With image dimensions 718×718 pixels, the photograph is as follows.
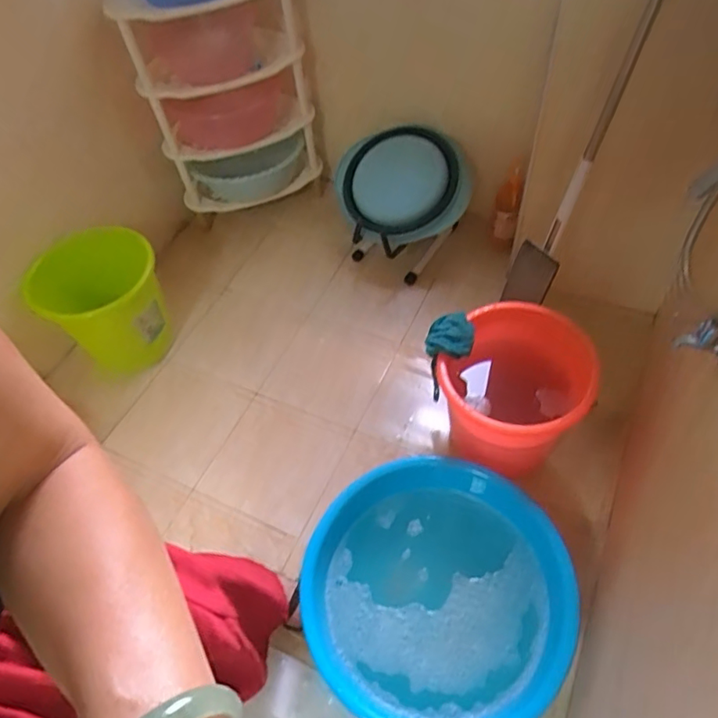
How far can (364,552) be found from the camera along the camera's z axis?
3.704ft

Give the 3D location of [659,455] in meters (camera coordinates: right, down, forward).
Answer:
(0.594, 0.191, 1.087)

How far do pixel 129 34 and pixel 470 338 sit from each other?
3.627ft

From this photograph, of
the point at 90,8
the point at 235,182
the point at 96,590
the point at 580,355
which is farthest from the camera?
the point at 235,182

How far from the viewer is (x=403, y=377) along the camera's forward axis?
1.591m

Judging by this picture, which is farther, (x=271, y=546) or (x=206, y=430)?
(x=206, y=430)

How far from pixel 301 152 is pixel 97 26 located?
648 mm

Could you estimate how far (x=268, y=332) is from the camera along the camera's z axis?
161.7cm

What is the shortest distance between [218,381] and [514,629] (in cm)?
95.8

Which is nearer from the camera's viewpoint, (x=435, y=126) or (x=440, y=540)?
(x=440, y=540)

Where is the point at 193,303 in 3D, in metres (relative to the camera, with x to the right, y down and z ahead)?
(-0.505, -0.171, 1.681)

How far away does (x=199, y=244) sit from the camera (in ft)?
5.726

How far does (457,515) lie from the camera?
1.145 meters

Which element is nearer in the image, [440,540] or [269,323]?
[440,540]

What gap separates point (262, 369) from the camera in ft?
5.064

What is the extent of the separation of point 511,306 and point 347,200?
736 millimetres

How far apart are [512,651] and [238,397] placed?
892 millimetres

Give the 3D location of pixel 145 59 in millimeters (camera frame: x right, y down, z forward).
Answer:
(-537, -753, 1383)

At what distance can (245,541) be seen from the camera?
1.267 metres

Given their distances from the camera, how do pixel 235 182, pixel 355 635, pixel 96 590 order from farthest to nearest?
pixel 235 182, pixel 355 635, pixel 96 590

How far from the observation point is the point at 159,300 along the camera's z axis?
1460 millimetres

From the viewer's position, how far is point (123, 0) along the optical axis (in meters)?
1.312

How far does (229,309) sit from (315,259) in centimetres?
31.1
